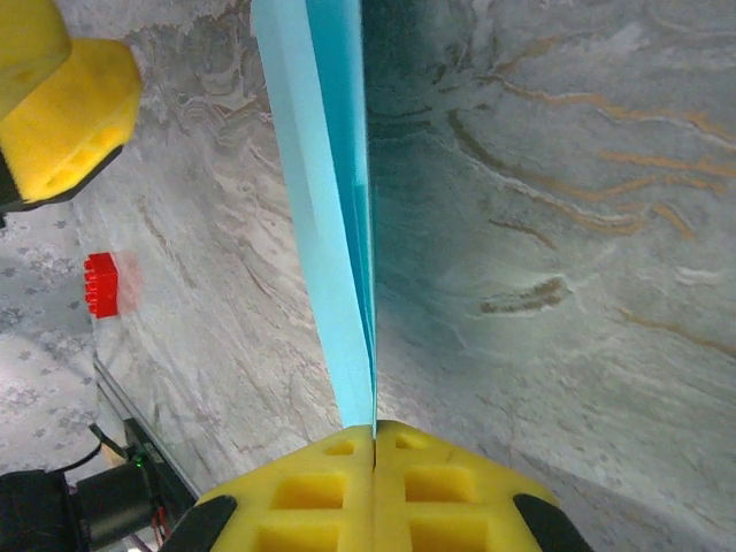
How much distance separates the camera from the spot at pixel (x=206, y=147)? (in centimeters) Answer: 23 centimeters
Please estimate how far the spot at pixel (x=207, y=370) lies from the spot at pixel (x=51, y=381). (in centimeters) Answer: 49 centimeters
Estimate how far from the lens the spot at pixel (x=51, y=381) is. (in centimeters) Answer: 62 centimeters
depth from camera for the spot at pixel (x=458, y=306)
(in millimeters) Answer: 122 millimeters
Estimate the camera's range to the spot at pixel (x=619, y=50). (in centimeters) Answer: 8 centimeters
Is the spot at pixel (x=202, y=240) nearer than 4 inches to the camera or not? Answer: no
